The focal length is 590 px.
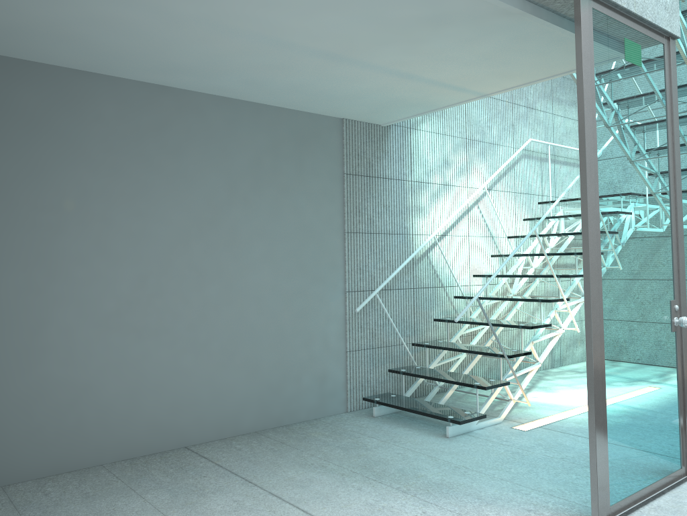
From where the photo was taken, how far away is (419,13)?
94.9 inches

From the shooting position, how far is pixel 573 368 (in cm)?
554

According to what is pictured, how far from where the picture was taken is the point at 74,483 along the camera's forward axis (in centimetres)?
275

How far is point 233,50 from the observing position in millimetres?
2797

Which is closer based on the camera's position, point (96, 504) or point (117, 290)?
point (96, 504)

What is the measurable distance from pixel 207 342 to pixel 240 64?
1547 millimetres

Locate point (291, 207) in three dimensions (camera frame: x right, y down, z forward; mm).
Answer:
(-333, -188, 3809)

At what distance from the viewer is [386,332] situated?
4.26 meters

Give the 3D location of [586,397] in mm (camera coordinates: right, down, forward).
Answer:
(1771, 1167, 4342)

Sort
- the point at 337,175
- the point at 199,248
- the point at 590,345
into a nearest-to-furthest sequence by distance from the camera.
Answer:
the point at 590,345 → the point at 199,248 → the point at 337,175

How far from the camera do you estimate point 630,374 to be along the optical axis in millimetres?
2437

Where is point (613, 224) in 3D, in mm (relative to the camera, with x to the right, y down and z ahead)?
(1092, -54, 2404)

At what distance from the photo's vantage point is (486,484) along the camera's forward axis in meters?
2.66

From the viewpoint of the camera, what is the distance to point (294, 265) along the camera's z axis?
3.80 meters

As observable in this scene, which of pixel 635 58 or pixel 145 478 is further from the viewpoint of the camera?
pixel 145 478

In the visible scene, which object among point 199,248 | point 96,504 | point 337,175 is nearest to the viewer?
point 96,504

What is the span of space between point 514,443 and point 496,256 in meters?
1.89

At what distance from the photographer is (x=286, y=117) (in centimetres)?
382

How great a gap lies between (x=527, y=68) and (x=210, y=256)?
202 cm

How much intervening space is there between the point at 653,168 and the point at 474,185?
232 centimetres

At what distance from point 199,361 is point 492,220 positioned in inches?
112

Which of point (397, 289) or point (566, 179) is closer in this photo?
point (397, 289)

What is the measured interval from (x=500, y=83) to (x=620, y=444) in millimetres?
1982
